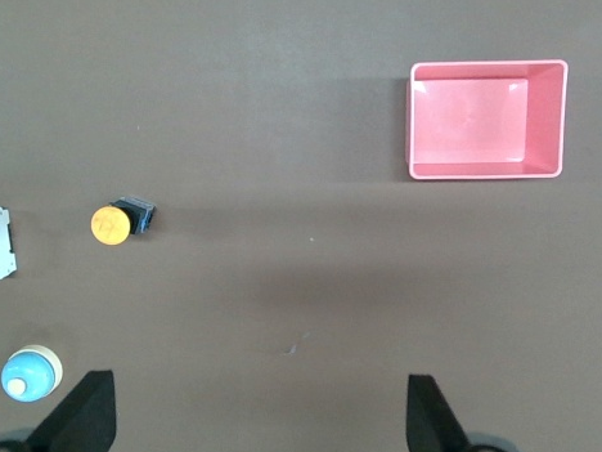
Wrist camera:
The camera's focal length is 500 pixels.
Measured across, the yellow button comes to 38mm.
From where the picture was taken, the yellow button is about 494mm away.
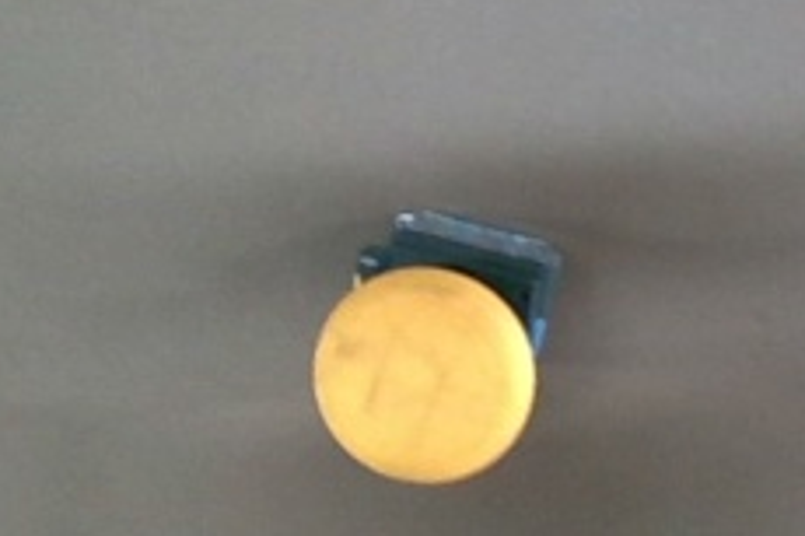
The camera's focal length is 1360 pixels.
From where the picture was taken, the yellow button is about 238mm away.
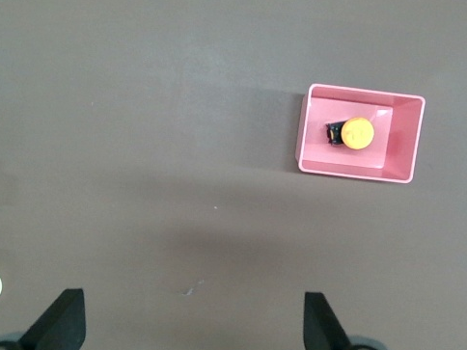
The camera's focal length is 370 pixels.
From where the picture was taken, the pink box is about 518mm away.
